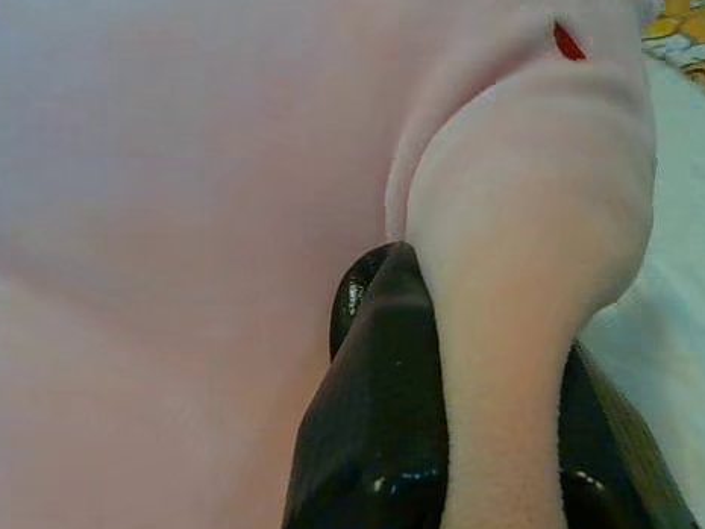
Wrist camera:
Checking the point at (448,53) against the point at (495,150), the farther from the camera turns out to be the point at (448,53).
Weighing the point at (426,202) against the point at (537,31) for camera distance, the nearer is the point at (426,202).
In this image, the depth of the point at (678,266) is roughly 441 mm.
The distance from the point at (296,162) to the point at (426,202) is 31 mm.
